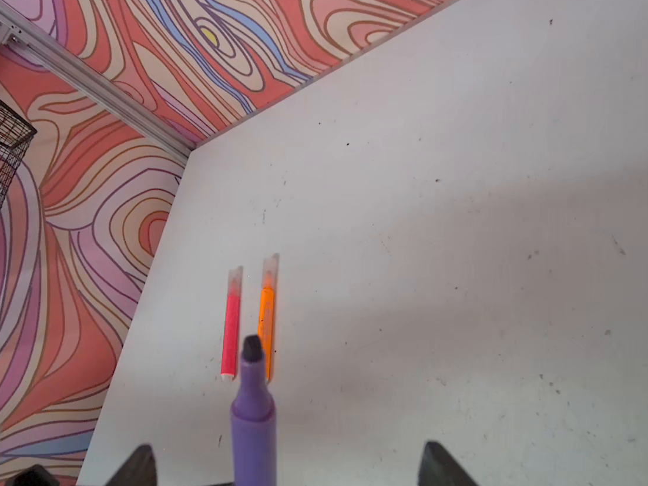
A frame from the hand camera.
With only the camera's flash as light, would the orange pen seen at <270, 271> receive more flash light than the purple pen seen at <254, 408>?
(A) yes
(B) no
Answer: B
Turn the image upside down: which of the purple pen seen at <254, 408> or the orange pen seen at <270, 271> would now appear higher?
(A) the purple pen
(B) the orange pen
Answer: A
